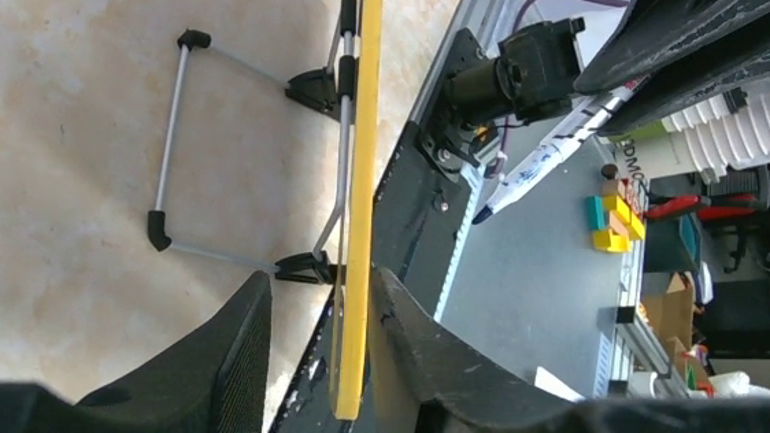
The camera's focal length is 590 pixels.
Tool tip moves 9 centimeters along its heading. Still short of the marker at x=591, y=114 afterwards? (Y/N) N
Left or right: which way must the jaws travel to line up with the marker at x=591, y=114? right
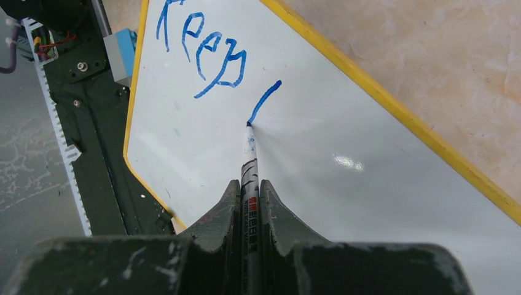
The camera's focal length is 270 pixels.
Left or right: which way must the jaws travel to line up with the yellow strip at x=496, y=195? right
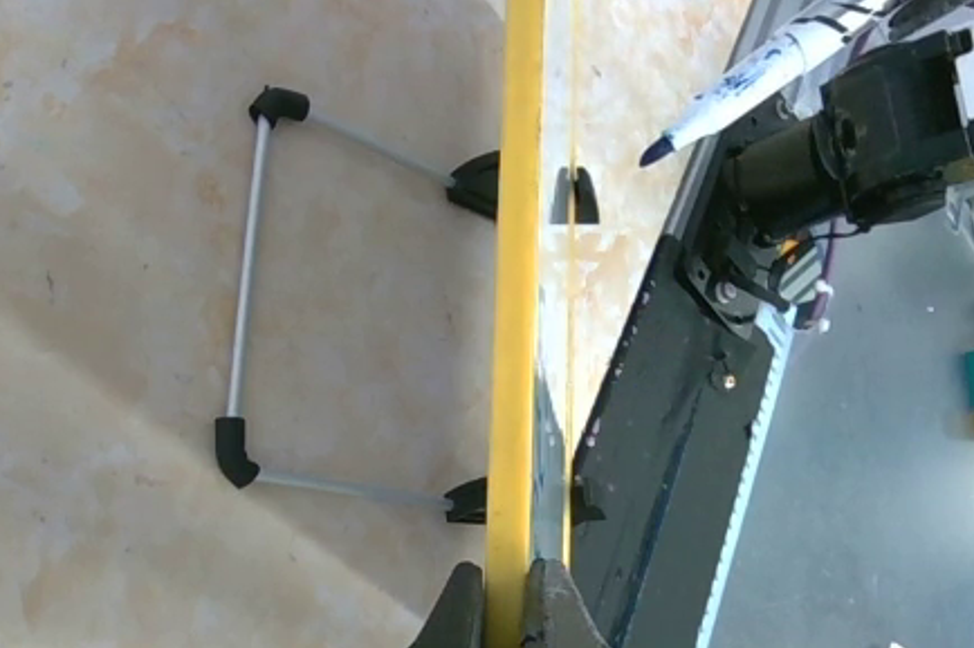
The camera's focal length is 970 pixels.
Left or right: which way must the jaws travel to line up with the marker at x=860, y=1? right
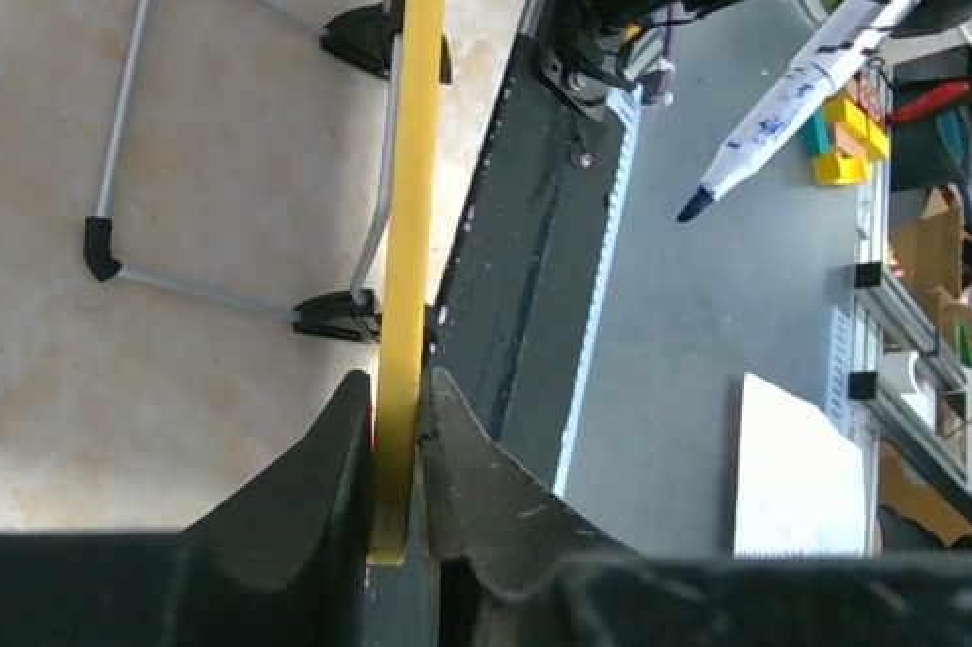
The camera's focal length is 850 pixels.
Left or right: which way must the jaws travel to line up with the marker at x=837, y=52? right
